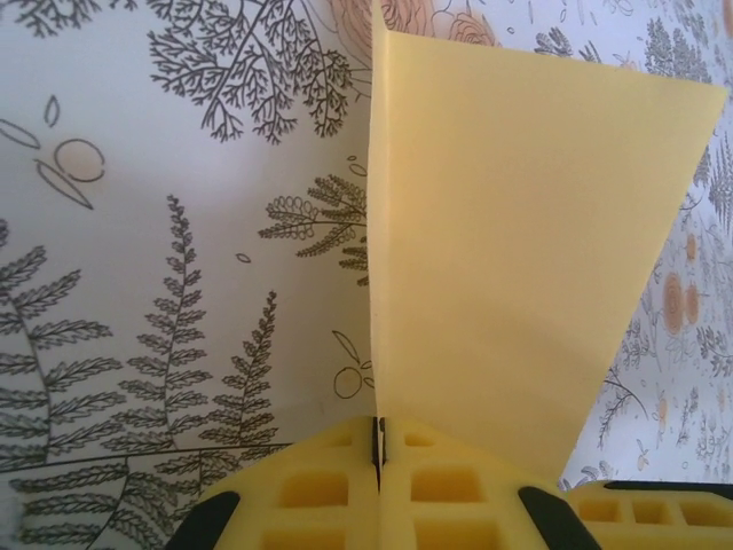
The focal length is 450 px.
does the surface at x=600, y=32 sit closer to the lens than the surface at x=491, y=221 does
A. No B. Yes
A
Ranking the surface at x=639, y=26 and the surface at x=577, y=356 by distance from the camera, which comes out farther?
A. the surface at x=639, y=26 B. the surface at x=577, y=356
A
The surface at x=62, y=150 or the surface at x=519, y=317: which one is nearer the camera?
A. the surface at x=62, y=150 B. the surface at x=519, y=317
A
What depth does the camera see the surface at x=52, y=442 at?
A. 7 centimeters B. 5 centimeters C. 3 centimeters
A
